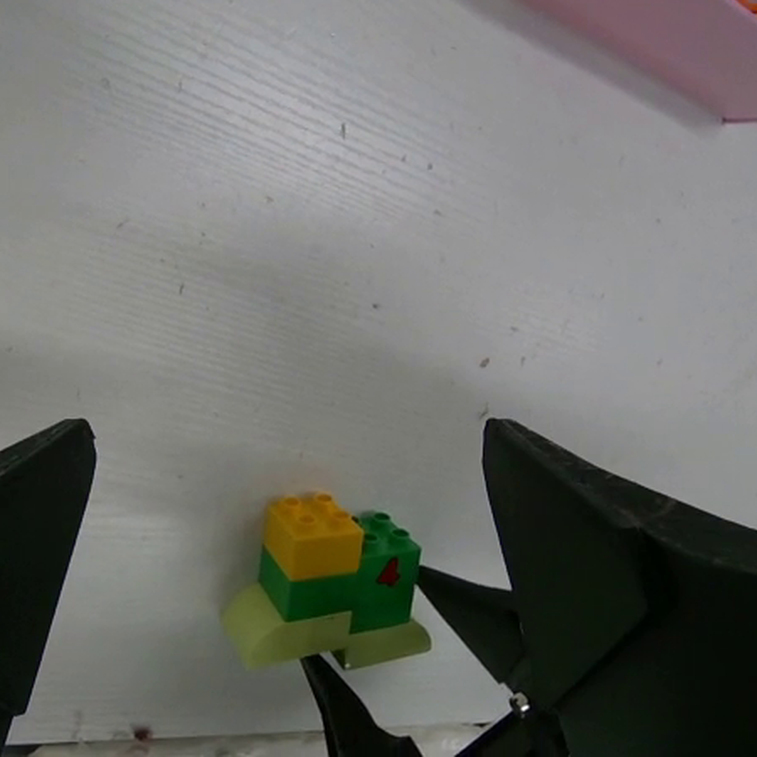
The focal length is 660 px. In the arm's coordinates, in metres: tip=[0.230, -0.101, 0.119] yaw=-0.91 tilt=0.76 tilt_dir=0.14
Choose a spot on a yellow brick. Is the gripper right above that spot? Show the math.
Yellow brick: pixel (313, 539)
Going straight down, the gripper lands at: (166, 340)
Offset right in the image: about 0.049 m
Offset up in the image: about -0.081 m
Image right, in the arm's axes = (cos(yaw), sin(yaw)) = (cos(-0.91), sin(-0.91)) = (0.614, -0.790)
Image up, in the arm's axes = (-sin(yaw), cos(yaw)) = (0.790, 0.614)
Move = offset right * image right + offset up * image up = 0.049 * (0.614, -0.790) + (-0.081) * (0.790, 0.614) = (-0.034, -0.088) m
Goal = tip + move = (0.230, -0.101) + (-0.034, -0.088) = (0.196, -0.189) m
Length of the move = sqrt((-0.034)^2 + (-0.088)^2) = 0.094 m
Lined up (within 0.02 m)? 0.094 >= 0.02, so no
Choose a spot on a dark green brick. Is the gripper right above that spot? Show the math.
Dark green brick: pixel (322, 596)
Going straight down, the gripper lands at: (166, 340)
Offset right in the image: about 0.052 m
Offset up in the image: about -0.109 m
Image right, in the arm's axes = (cos(yaw), sin(yaw)) = (cos(-0.91), sin(-0.91)) = (0.614, -0.790)
Image up, in the arm's axes = (-sin(yaw), cos(yaw)) = (0.790, 0.614)
Move = offset right * image right + offset up * image up = 0.052 * (0.614, -0.790) + (-0.109) * (0.790, 0.614) = (-0.054, -0.108) m
Goal = tip + move = (0.230, -0.101) + (-0.054, -0.108) = (0.176, -0.209) m
Length of the move = sqrt((-0.054)^2 + (-0.108)^2) = 0.121 m
Lined up (within 0.02 m)? 0.121 >= 0.02, so no
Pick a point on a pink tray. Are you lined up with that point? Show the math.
Pink tray: pixel (638, 0)
Going straight down, the gripper lands at: (166, 340)
Offset right in the image: about 0.173 m
Offset up in the image: about 0.124 m
Image right, in the arm's axes = (cos(yaw), sin(yaw)) = (cos(-0.91), sin(-0.91)) = (0.614, -0.790)
Image up, in the arm's axes = (-sin(yaw), cos(yaw)) = (0.790, 0.614)
Move = offset right * image right + offset up * image up = 0.173 * (0.614, -0.790) + 0.124 * (0.790, 0.614) = (0.204, -0.061) m
Goal = tip + move = (0.230, -0.101) + (0.204, -0.061) = (0.434, -0.162) m
Length of the move = sqrt(0.204^2 + (-0.061)^2) = 0.213 m
Lined up (within 0.02 m)? 0.213 >= 0.02, so no
